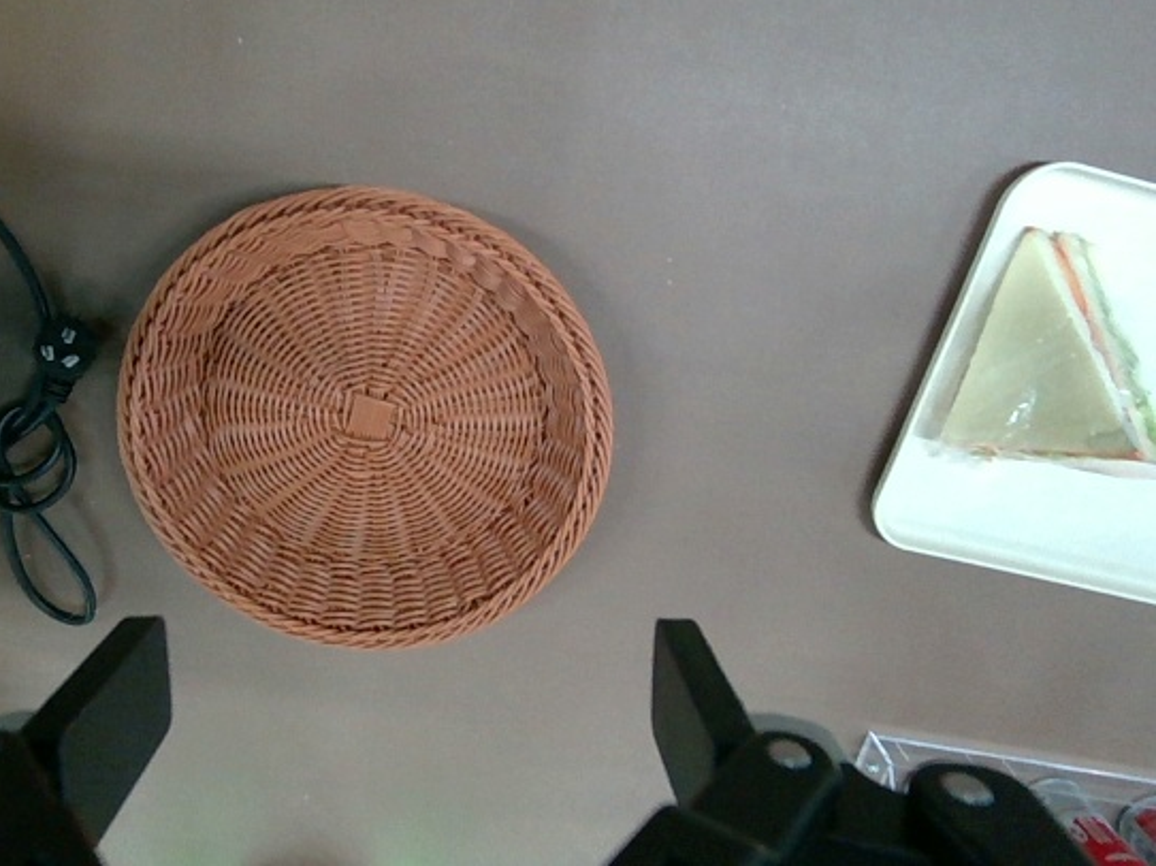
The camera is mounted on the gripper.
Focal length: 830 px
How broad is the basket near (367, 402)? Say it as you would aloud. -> twenty-nine centimetres
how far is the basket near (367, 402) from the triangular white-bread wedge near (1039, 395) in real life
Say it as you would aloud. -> forty-four centimetres
